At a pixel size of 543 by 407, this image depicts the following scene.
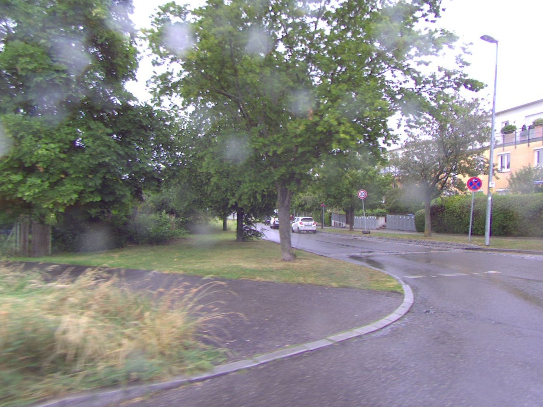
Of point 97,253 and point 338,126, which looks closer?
point 338,126

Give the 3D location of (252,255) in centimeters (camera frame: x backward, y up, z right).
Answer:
(-1231, -165, -64)

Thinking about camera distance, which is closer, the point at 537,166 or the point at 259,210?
the point at 259,210

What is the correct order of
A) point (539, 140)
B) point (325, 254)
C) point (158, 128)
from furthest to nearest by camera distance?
point (539, 140)
point (158, 128)
point (325, 254)

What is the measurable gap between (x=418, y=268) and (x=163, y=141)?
1174cm

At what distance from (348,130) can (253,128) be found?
287 centimetres

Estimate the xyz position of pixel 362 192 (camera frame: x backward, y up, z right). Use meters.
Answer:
(-26.40, 0.71, 6.25)

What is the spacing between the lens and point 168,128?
16.1 meters

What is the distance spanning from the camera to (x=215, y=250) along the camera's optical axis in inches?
570

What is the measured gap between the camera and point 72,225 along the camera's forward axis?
1449cm

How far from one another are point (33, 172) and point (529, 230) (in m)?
23.0

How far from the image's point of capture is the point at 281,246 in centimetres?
1166

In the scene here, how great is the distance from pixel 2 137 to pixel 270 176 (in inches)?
342

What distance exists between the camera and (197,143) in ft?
54.2

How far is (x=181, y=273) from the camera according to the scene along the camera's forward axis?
8.49 metres

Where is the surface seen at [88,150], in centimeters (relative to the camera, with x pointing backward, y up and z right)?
(-1211, 171, -612)

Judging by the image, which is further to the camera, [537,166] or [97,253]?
[537,166]

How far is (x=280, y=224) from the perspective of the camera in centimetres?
1161

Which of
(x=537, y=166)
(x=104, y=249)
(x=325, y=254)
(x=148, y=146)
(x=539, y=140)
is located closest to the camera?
(x=325, y=254)

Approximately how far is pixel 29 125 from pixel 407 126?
10980 millimetres

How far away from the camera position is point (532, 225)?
66.1 ft

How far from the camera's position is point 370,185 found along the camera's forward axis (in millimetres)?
28324

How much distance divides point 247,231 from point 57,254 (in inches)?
365
